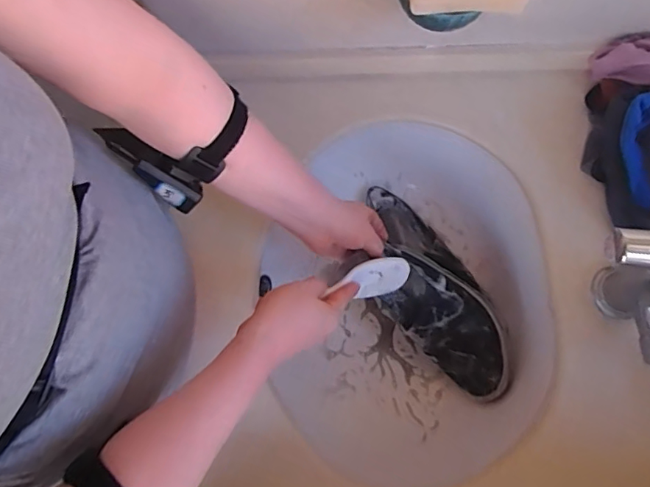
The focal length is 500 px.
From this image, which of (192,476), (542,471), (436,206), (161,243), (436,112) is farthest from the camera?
(436,206)

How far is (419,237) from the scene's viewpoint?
2.406 ft

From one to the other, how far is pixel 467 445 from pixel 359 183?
0.371 metres

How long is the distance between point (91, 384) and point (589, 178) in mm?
554

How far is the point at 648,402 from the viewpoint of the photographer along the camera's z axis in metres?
0.553

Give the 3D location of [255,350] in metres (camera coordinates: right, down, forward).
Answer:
(-0.056, 0.086, 0.420)

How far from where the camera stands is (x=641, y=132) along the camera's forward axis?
0.519 meters

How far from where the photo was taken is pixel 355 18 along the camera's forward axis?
538 millimetres

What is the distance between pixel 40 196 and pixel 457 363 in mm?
529

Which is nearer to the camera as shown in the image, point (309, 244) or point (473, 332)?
point (309, 244)

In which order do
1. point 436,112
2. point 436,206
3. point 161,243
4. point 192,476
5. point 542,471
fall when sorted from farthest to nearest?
point 436,206, point 436,112, point 542,471, point 161,243, point 192,476

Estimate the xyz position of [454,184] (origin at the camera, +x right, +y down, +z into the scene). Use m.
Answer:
(0.178, -0.082, 0.684)

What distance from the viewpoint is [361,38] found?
573 mm

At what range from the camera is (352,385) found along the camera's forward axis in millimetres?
694

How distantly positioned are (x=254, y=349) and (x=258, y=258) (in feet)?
0.686

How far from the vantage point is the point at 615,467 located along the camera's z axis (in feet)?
1.782

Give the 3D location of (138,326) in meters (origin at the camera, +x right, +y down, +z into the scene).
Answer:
(-0.150, 0.066, 0.417)

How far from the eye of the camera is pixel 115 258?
39.1 centimetres

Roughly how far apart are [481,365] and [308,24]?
0.458 metres

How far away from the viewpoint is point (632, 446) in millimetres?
547

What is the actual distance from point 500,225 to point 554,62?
21.5 cm

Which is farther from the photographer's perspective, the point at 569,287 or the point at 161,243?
the point at 569,287

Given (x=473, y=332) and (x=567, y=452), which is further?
(x=473, y=332)
